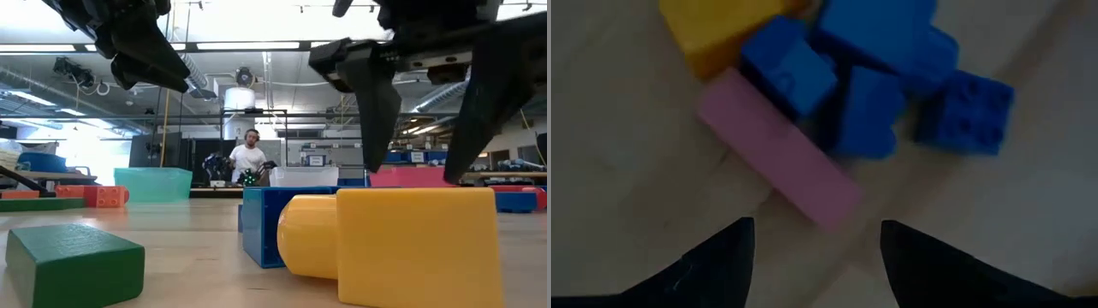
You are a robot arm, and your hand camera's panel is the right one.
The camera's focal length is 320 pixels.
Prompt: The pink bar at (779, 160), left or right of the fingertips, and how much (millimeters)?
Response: left: 15mm

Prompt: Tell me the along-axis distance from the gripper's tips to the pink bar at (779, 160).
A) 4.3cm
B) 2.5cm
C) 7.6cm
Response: B)

